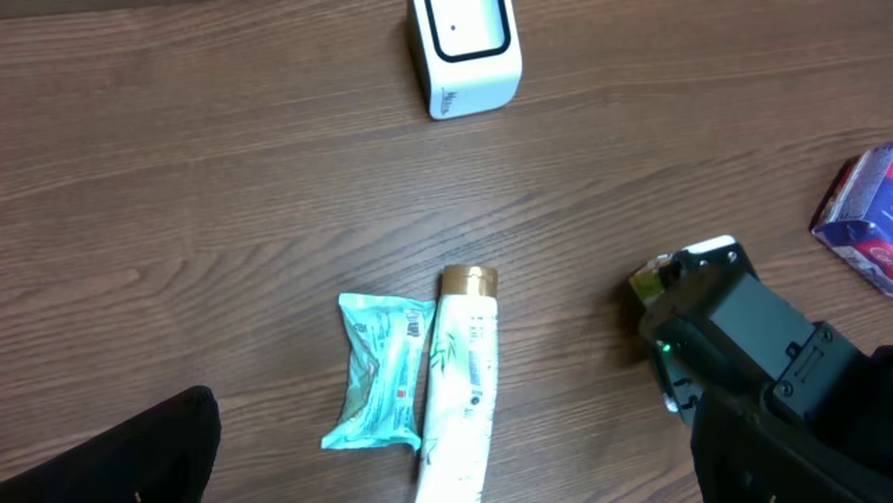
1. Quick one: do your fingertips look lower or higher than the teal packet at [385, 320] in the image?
lower
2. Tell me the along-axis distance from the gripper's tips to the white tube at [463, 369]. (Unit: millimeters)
217 mm
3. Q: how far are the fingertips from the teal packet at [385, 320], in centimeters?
29.1 cm
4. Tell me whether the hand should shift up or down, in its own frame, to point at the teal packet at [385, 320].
down
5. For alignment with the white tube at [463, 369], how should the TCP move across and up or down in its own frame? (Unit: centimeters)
1.2 cm to the right, then 17.4 cm down
